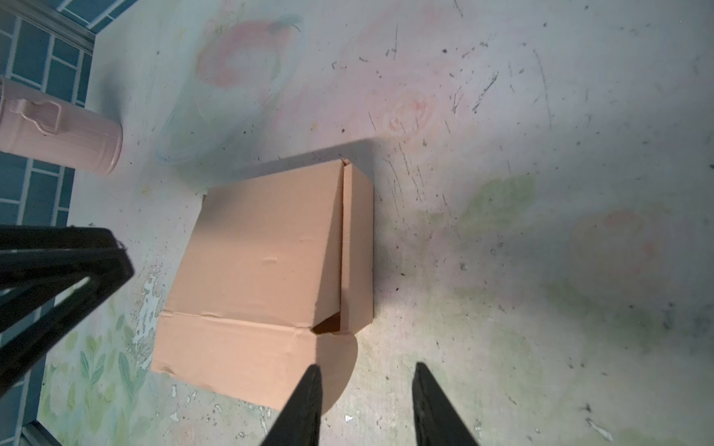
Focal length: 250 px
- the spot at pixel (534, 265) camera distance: 15.1 centimetres.
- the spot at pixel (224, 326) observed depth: 15.6 centimetres.
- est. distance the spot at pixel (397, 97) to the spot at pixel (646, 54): 14.5 centimetres.
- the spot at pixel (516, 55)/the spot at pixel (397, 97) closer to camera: The spot at pixel (516, 55).
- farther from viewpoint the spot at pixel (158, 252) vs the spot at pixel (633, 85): The spot at pixel (158, 252).
